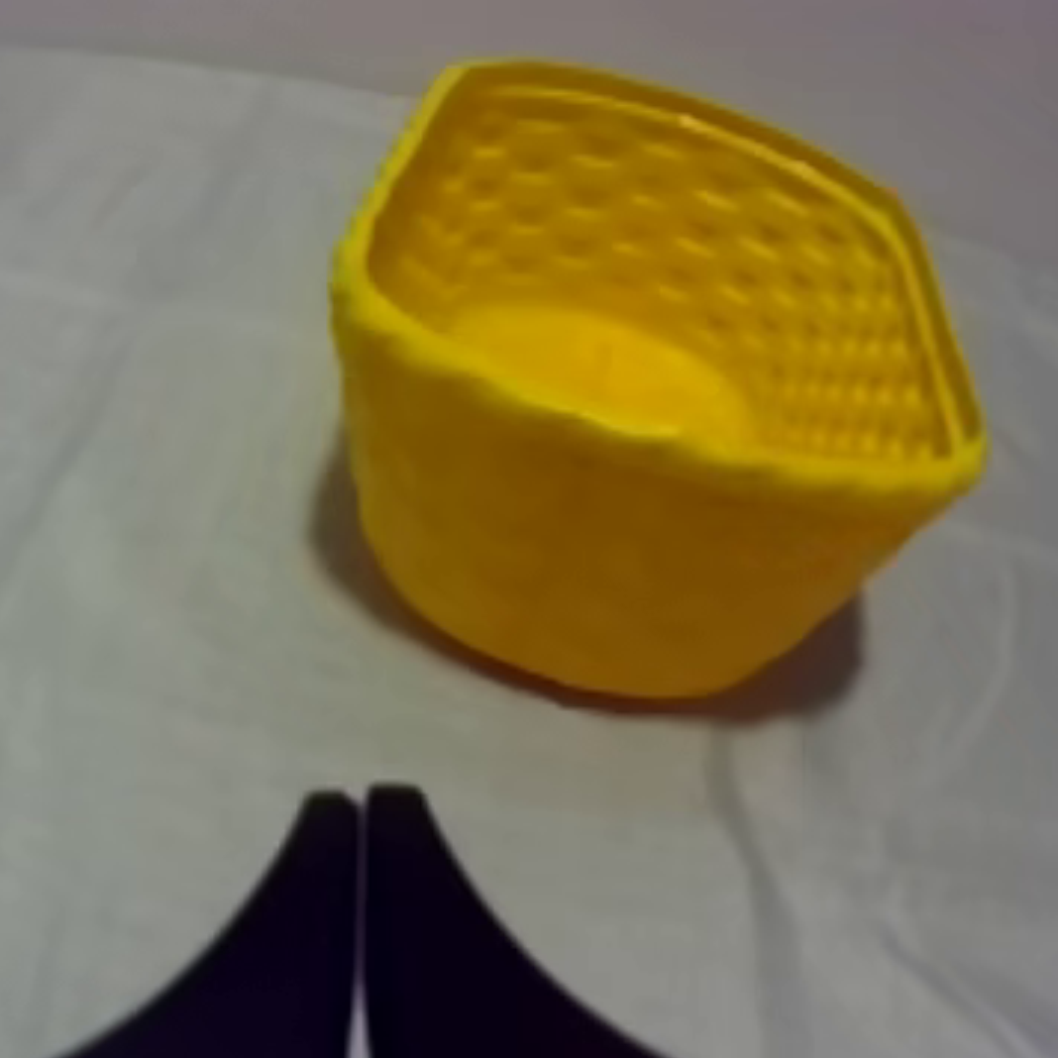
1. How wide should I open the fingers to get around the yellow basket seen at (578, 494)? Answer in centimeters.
It's about 15.8 centimeters across.
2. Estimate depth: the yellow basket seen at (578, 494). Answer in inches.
Roughly 10.6 inches from the viewpoint.
